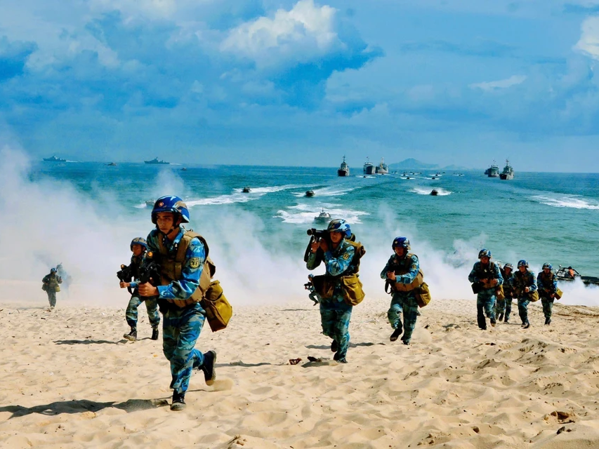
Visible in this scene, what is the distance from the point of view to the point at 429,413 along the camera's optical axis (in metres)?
5.02

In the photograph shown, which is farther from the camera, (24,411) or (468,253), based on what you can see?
(468,253)

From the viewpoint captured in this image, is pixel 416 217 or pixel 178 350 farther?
pixel 416 217

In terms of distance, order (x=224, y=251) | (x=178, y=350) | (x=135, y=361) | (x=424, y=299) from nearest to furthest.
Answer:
(x=178, y=350) < (x=135, y=361) < (x=424, y=299) < (x=224, y=251)

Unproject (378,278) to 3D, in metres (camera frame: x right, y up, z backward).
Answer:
(4.48, -3.10, -29.21)

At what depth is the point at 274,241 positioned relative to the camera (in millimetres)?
44976

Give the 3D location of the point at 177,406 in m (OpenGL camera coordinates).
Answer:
(-1.28, -1.92, -5.46)

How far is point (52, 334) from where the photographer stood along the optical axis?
10710mm

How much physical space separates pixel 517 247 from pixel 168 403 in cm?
4798

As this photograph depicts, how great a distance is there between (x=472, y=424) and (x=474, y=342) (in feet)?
17.0

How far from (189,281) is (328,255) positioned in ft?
8.99

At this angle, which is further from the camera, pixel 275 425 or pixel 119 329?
pixel 119 329

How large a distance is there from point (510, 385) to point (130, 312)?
727 cm

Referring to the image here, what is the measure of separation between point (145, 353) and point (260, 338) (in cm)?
270

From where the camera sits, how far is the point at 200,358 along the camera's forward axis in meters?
5.83

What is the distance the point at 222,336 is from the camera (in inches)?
435

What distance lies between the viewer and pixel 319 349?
9.63 meters

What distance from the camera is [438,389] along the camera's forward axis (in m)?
5.96

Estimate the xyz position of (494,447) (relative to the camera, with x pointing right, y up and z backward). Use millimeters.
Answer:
(1494, -1713, -3922)

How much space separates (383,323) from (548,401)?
318 inches

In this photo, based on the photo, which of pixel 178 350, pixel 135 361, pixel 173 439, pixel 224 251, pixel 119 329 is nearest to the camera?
pixel 173 439

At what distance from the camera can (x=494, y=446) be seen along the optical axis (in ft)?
12.9

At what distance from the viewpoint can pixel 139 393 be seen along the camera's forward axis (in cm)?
623
